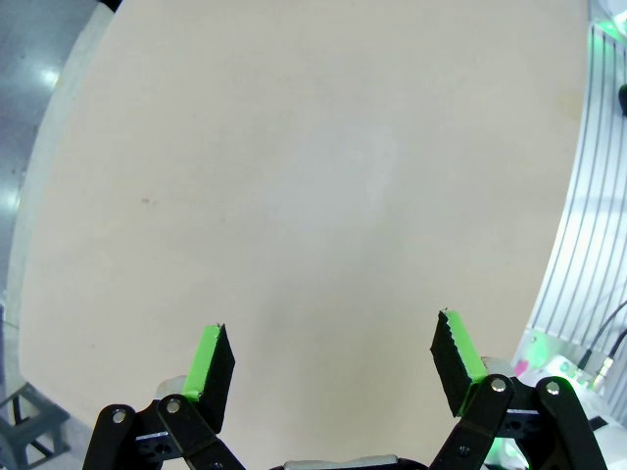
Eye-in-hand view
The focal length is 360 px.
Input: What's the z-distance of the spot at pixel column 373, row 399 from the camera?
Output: 34.5 cm
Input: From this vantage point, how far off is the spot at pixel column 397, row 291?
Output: 34.4 cm
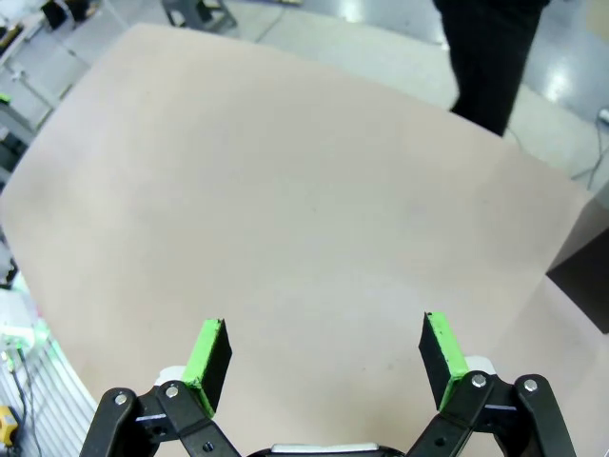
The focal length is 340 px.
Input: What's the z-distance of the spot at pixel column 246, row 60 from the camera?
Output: 53.3 cm
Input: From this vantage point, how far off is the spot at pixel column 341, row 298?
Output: 36.4 cm
